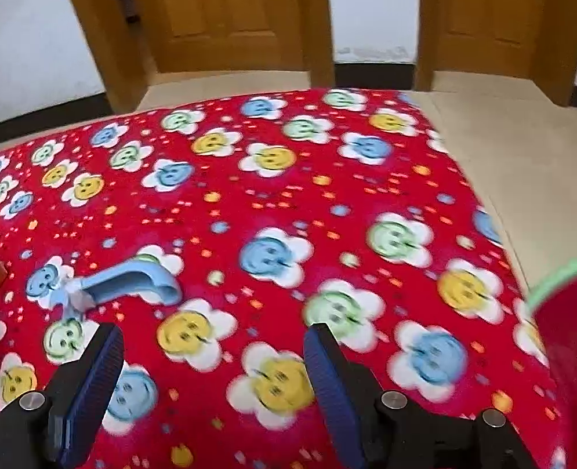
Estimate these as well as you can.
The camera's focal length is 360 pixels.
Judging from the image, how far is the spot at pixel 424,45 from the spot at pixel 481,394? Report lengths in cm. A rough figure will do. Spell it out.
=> One hundred forty-seven centimetres.
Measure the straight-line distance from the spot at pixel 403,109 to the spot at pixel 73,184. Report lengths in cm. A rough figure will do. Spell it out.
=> Twenty-nine centimetres.
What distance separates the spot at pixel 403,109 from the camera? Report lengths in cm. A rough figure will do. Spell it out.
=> Twenty-nine centimetres.
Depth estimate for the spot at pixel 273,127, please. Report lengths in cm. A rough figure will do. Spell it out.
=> Twenty-eight centimetres.
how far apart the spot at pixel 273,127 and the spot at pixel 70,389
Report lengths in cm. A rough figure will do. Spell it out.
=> Twenty-five centimetres.
